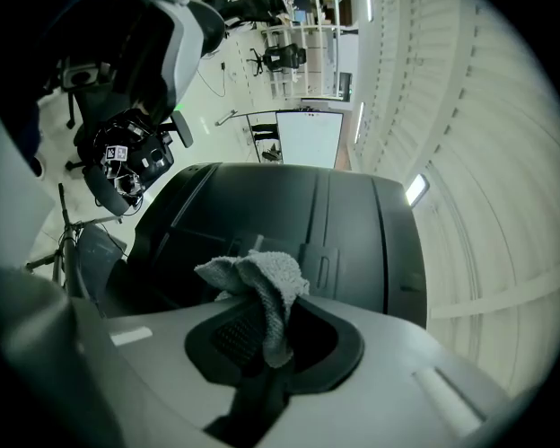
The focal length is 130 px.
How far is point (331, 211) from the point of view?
255 millimetres

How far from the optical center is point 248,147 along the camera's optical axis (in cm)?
248.3

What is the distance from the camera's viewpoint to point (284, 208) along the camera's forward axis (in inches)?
10.48

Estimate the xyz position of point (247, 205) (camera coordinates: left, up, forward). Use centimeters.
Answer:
(7.0, 4.0, 28.2)

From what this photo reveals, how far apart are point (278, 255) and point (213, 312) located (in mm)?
56

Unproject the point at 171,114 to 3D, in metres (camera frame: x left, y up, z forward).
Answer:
(0.606, 0.615, 0.507)

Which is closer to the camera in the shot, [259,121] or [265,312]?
[265,312]

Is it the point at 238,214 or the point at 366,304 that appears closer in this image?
the point at 366,304

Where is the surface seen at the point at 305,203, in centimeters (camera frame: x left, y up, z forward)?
(-5.2, 4.2, 27.0)

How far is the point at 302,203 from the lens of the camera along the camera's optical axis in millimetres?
270

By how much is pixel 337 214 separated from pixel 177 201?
38.5 centimetres

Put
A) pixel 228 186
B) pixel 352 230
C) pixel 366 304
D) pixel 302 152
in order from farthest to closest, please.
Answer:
pixel 302 152, pixel 228 186, pixel 352 230, pixel 366 304

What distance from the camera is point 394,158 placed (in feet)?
6.165

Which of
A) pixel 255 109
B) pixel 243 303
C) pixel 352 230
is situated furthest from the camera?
pixel 255 109

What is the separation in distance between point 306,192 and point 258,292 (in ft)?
0.789

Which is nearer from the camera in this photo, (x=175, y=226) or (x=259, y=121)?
(x=175, y=226)

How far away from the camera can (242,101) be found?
1953 mm

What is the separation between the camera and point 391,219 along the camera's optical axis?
24.3cm

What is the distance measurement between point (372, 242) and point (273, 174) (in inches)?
10.54

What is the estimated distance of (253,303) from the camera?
0.268 ft

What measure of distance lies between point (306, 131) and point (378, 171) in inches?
75.73

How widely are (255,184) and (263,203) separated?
0.223ft

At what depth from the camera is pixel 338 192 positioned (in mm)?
281
